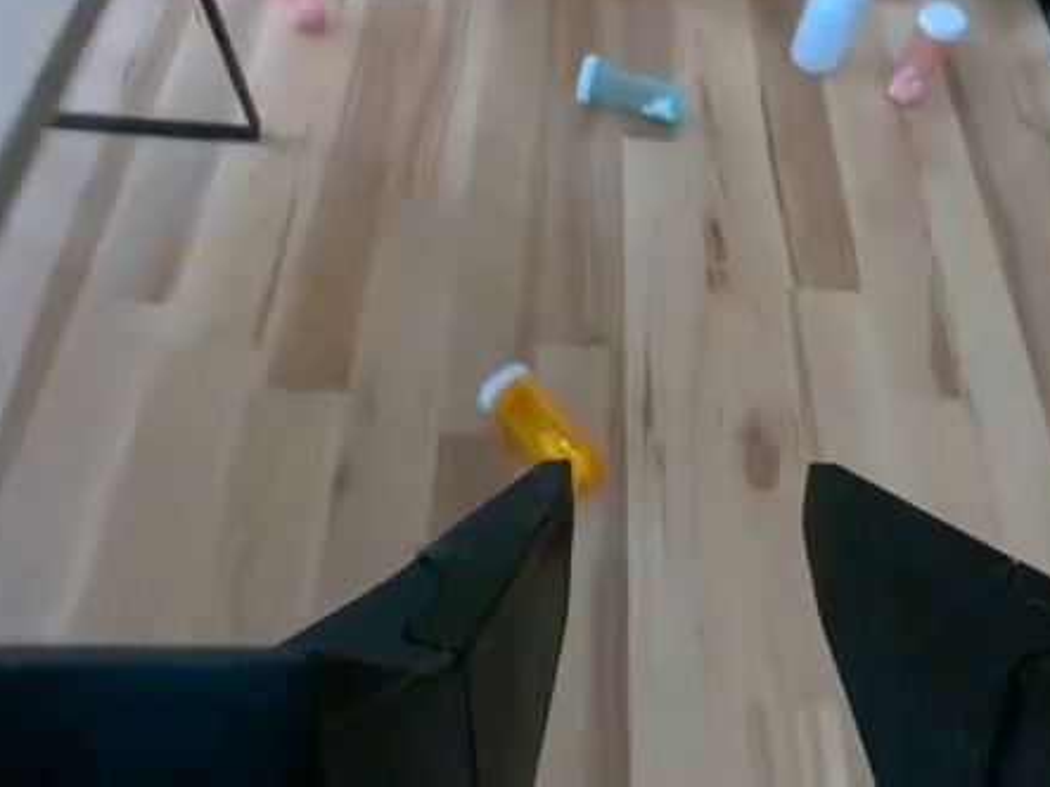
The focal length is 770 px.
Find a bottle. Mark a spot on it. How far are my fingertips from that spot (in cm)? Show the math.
Where the fingertips would meet: pixel (704, 500), depth ≈ 11.0 cm
Bottle: pixel (539, 427), depth ≈ 34.5 cm
Ahead = object depth - fingertip depth = 34.5 - 11.0 = 23.5 cm
Right of the fingertips ≈ -5.2 cm
Down from the fingertips ≈ 0.8 cm
Straight-line distance = √(ahead² + right² + down²) = √(23.5² + (-5.2)² + 0.8²) = 24.1 cm
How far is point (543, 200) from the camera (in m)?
0.42
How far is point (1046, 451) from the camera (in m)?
0.38
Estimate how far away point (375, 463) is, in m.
0.34
